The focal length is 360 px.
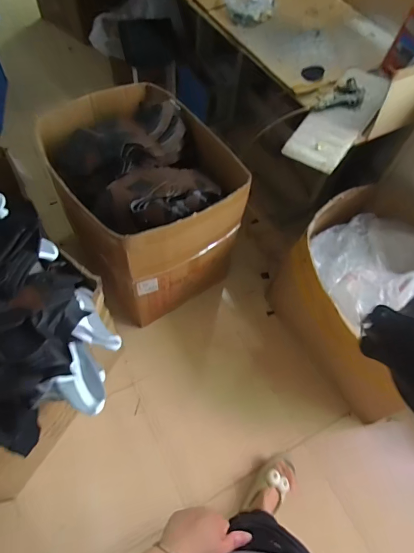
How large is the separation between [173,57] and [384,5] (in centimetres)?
95.7

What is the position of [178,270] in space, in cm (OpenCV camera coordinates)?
(-10.1, -2.1, 129.7)

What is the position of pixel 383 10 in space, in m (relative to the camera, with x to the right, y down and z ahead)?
(0.778, -1.171, 1.583)

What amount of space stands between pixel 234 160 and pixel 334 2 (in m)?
1.02

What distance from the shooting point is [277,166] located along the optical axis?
2003mm

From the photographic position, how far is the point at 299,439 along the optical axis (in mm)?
1400

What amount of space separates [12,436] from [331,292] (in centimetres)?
97.6

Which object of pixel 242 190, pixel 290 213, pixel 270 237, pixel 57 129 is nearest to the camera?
pixel 242 190

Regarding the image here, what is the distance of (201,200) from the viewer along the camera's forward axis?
1.13m

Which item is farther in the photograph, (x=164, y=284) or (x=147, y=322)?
(x=147, y=322)

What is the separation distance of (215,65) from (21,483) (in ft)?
6.97

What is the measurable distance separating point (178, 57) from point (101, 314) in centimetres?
135.7

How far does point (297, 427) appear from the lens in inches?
55.80

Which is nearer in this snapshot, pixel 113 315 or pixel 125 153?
pixel 125 153

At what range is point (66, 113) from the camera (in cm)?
130.0

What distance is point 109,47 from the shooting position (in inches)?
83.62

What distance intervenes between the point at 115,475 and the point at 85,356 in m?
0.65

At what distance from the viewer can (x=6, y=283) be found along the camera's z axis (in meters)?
0.81

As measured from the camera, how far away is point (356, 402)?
139.9cm

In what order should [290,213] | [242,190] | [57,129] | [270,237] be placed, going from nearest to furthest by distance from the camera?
[242,190]
[57,129]
[270,237]
[290,213]

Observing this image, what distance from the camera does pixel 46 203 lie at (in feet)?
5.72

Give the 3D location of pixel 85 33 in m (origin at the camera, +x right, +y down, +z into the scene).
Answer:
(-0.787, -1.566, 2.319)

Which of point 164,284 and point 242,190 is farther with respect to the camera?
point 164,284
